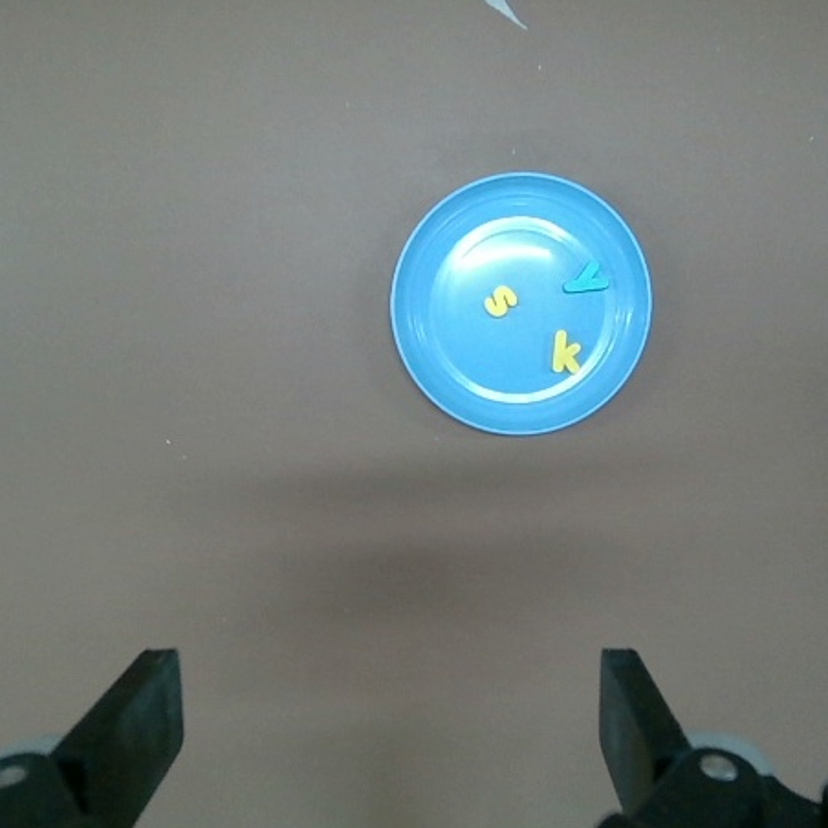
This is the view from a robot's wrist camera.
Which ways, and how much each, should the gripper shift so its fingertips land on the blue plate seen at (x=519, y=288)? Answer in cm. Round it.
Estimate: 7 cm right, 11 cm up and 40 cm forward.

